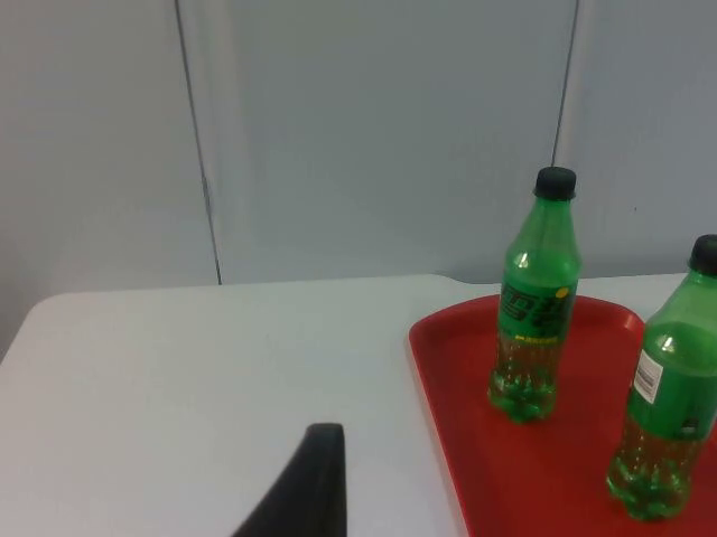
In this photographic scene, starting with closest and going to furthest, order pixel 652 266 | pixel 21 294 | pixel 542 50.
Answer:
1. pixel 542 50
2. pixel 21 294
3. pixel 652 266

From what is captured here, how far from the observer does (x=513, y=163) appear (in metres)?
0.779

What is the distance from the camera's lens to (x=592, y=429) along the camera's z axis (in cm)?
62.8

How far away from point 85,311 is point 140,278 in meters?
0.071

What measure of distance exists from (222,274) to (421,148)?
281 mm

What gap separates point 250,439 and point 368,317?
0.707 ft

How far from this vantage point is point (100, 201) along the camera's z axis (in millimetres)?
759

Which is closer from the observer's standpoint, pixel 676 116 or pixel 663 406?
pixel 663 406

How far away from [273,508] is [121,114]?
0.693 meters

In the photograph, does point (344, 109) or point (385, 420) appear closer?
point (385, 420)

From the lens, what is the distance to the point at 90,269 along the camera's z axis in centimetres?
80.7

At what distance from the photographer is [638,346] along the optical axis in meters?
0.728

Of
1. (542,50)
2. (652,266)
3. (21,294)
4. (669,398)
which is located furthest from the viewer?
(652,266)

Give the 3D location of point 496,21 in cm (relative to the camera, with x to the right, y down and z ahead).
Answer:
(13.3, -25.8, 68.7)

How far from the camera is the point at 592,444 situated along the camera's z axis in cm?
61.2

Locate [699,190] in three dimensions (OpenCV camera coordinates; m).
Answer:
(0.398, -0.107, 0.821)

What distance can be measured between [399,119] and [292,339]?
26.4 centimetres

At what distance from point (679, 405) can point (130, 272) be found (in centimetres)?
60.4

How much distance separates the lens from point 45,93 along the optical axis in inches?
27.09

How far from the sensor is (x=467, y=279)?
86.4 centimetres

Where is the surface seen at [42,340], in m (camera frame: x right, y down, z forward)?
(-0.345, 0.064, 0.745)

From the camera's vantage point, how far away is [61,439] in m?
0.623
